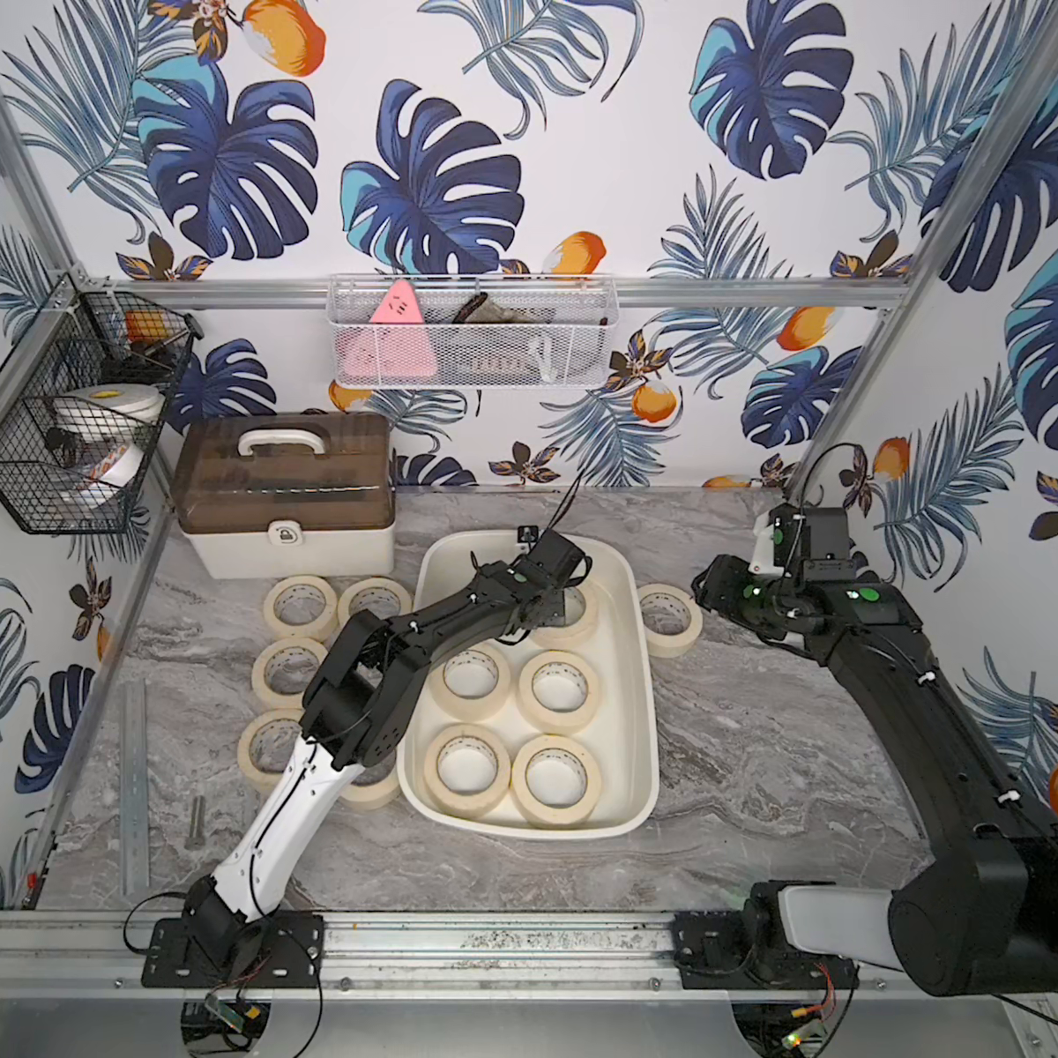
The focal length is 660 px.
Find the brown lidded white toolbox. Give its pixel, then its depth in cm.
(268, 497), 98.4 cm
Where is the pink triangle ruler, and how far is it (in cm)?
(394, 345), 88.5 cm
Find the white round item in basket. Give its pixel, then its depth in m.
(104, 411), 0.806 m
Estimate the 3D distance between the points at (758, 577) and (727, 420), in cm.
52.6
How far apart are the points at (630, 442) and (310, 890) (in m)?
0.879
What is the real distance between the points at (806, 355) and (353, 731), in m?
0.923
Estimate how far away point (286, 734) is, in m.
0.933
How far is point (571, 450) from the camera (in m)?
1.205
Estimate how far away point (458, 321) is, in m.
0.937
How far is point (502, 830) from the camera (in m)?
0.769
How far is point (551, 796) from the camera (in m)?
0.871
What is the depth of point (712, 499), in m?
1.224
